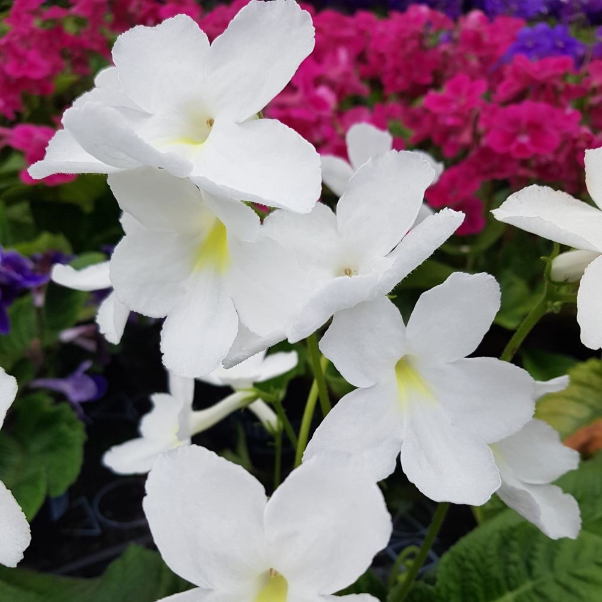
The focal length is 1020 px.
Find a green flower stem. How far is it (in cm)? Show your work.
Location: (308, 416)
Edge pixels: (295, 466), (322, 356)
Apparent size = sqrt((322 - 295)**2 + (466 - 356)**2) = 113 px
True size ~ 2.2 cm
Depth = focal length * true size / apparent size = 1020 * 2.2 / 113 = 19.9 cm
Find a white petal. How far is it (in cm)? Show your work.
Location: (205, 516)
Edge pixels: (171, 451), (239, 581)
Apparent size = sqrt((239 - 171)**2 + (581 - 451)**2) = 147 px
True size ~ 2.0 cm
Depth = focal length * true size / apparent size = 1020 * 2.0 / 147 = 13.9 cm
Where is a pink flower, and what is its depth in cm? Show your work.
Location: (527, 128)
Edge pixels: (484, 130), (578, 123)
Apparent size = sqrt((578 - 484)**2 + (130 - 123)**2) = 94 px
True size ~ 2.8 cm
Depth = focal length * true size / apparent size = 1020 * 2.8 / 94 = 30.4 cm
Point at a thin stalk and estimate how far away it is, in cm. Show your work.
Location: (319, 372)
Edge pixels: (311, 335), (325, 415)
Apparent size = sqrt((325 - 311)**2 + (415 - 335)**2) = 81 px
True size ~ 1.4 cm
Depth = focal length * true size / apparent size = 1020 * 1.4 / 81 = 17.6 cm
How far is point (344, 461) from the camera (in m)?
0.14
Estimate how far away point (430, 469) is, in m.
0.15
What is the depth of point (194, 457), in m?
0.14
